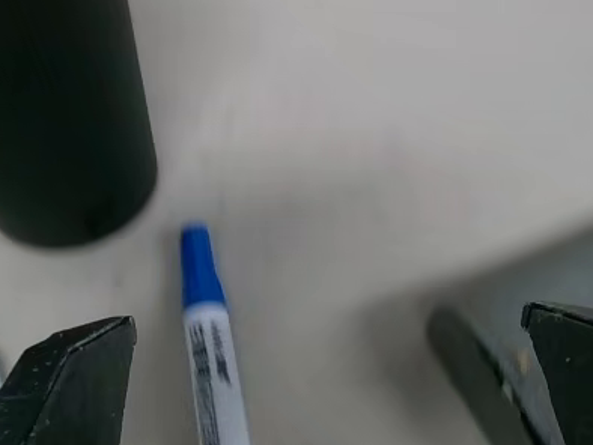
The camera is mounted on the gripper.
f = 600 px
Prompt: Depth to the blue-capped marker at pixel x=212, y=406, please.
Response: 0.156 meters

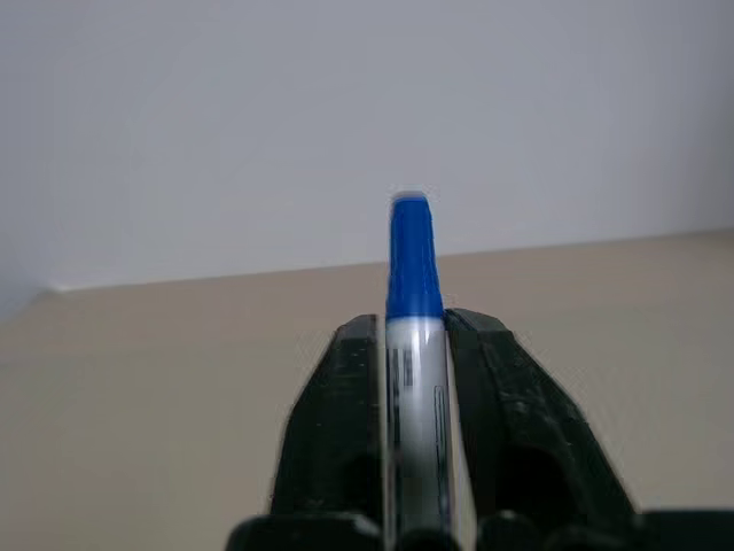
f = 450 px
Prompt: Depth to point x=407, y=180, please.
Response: 0.536 meters

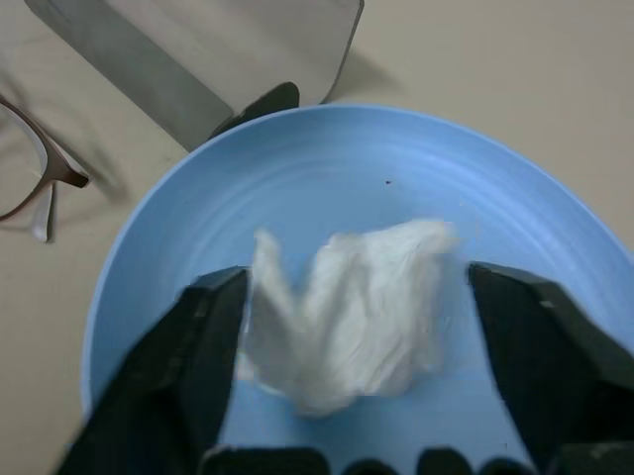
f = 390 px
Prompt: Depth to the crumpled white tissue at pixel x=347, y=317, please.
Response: 0.111 meters

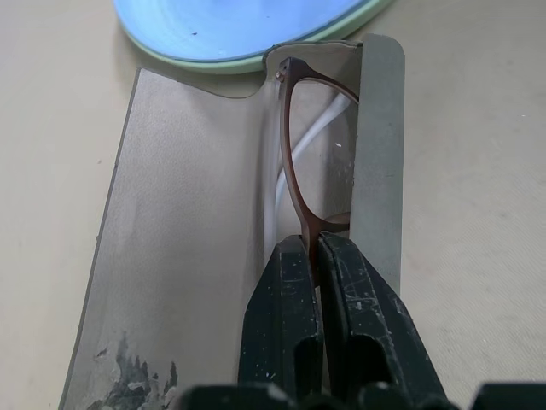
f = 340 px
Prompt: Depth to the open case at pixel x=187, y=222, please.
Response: 0.139 meters

